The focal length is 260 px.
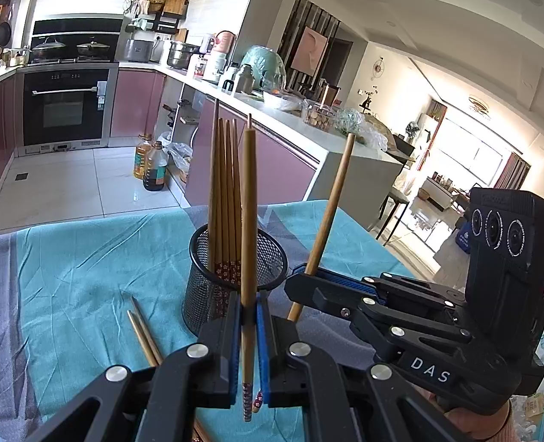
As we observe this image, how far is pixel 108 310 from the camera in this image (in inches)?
8.64

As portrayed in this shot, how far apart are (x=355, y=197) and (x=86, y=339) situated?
3.102 ft

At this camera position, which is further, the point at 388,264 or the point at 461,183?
the point at 461,183

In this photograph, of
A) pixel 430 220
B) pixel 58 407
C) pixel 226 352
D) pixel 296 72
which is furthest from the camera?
pixel 430 220

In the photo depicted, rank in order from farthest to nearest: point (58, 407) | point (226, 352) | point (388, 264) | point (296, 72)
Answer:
1. point (296, 72)
2. point (388, 264)
3. point (58, 407)
4. point (226, 352)

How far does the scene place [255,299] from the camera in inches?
4.27

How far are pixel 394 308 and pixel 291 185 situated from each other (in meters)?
0.71

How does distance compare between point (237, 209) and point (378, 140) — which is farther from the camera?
point (378, 140)

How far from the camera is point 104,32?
1.53m

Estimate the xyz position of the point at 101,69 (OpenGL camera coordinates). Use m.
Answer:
(-1.290, 1.218, -1.495)

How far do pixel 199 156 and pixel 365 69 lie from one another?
13.265 ft

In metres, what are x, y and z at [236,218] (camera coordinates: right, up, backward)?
(-0.034, 0.003, -0.251)

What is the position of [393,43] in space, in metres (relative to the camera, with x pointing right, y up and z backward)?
(2.098, 2.929, -3.298)

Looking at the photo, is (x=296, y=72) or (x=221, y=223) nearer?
(x=221, y=223)

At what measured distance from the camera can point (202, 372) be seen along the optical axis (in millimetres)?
68

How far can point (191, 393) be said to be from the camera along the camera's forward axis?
0.06 meters

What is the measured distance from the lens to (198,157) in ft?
4.49

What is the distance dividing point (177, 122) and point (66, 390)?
5.619 ft

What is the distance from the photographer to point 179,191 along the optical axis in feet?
5.34

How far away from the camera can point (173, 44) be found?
62.98 inches

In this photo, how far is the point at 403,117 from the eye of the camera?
5239 millimetres

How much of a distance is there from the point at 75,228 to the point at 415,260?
3091 millimetres

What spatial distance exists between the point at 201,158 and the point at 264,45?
102.2cm
